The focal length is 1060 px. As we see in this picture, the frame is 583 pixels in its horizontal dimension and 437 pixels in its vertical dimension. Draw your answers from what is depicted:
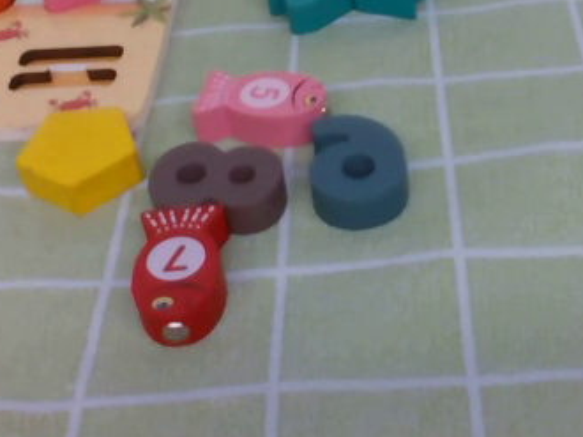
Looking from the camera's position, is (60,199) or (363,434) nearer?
(363,434)

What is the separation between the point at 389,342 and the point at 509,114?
11.4 centimetres

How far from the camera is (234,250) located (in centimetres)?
36.2

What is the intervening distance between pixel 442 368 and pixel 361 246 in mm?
56

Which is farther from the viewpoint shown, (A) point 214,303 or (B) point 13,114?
(B) point 13,114

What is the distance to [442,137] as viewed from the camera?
391mm

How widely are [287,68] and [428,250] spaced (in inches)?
4.54

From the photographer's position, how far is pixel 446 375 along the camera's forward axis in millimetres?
318

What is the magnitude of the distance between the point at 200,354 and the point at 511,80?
6.53 inches

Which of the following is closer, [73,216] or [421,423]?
[421,423]

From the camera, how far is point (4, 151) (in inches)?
16.19

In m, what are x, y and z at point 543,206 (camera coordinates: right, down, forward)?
(0.086, -0.004, 0.361)

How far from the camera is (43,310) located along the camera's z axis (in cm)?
35.4

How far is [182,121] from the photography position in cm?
41.5

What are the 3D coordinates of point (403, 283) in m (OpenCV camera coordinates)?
(0.036, 0.021, 0.344)

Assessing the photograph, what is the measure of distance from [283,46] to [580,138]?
130 millimetres

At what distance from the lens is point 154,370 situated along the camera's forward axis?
331mm

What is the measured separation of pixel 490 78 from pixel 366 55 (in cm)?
5.2

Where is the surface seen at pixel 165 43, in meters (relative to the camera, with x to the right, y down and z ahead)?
(-0.053, -0.073, 0.447)

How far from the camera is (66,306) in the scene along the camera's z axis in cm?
35.4

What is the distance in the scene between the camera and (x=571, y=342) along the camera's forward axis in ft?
1.054
